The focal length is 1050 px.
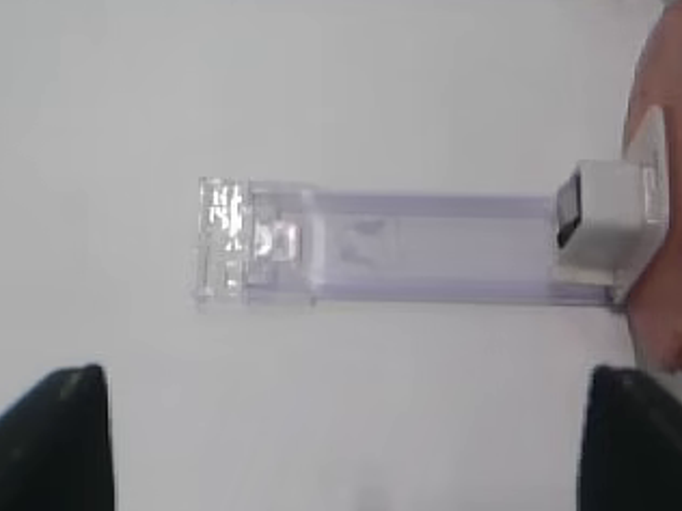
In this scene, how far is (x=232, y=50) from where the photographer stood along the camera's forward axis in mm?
348

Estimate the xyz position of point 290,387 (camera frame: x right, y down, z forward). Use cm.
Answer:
(-1.5, 3.8, 31.0)

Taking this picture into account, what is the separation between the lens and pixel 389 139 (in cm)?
33.7

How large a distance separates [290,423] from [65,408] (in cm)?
20.4

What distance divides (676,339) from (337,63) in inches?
5.75

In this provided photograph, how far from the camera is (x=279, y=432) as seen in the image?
305mm

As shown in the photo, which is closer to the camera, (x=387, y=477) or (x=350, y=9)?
(x=387, y=477)

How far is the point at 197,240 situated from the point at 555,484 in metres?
0.13

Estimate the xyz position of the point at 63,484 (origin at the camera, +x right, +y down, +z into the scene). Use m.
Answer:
(-0.026, 0.022, 0.103)

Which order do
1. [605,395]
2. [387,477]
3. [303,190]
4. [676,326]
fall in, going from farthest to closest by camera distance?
[303,190] → [387,477] → [676,326] → [605,395]

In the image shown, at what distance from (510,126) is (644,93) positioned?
0.185 feet

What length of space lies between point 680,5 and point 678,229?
0.06 metres

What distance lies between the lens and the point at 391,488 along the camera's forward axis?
0.984 ft

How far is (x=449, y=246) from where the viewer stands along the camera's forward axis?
0.32m

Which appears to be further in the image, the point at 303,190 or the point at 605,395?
the point at 303,190

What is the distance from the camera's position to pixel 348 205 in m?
0.33

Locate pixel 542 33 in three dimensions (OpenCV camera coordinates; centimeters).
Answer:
(6.8, -7.4, 34.9)

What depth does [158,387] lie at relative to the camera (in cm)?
31.0

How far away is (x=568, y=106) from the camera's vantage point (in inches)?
13.39

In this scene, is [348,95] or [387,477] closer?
[387,477]

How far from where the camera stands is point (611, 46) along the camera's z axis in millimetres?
347

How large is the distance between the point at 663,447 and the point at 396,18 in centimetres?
27.3

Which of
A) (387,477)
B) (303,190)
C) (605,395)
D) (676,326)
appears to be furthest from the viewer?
(303,190)
